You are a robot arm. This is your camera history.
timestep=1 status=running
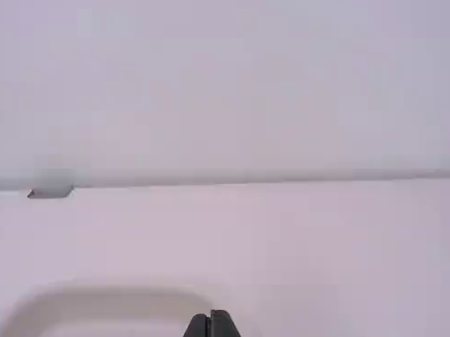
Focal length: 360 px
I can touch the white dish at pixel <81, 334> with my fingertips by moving 11.9cm left, 18.1cm down and 17.0cm forward.
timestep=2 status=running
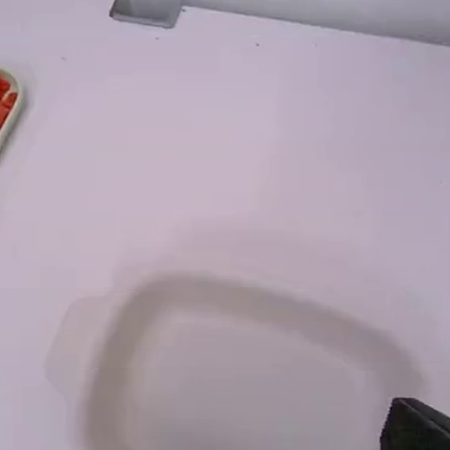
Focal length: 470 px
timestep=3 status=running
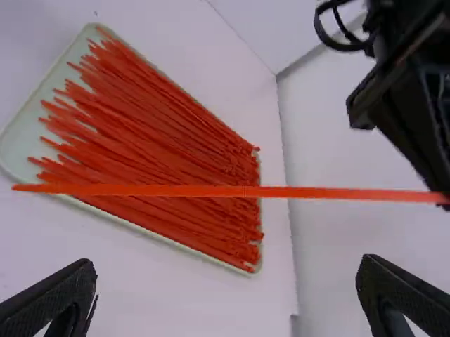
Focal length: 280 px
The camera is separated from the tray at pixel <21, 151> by 25.4cm.
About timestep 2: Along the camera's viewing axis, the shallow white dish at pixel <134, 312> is 32.0cm out.
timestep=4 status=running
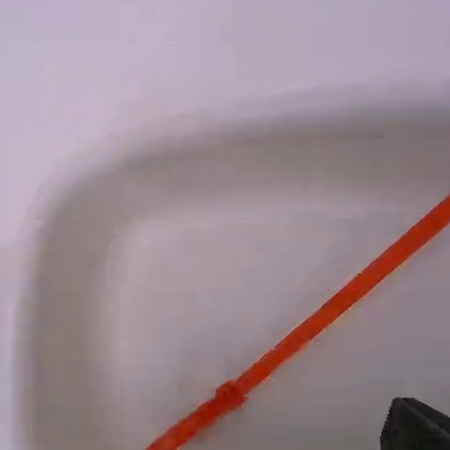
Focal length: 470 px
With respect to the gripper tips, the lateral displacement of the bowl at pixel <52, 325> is 5.0cm left.
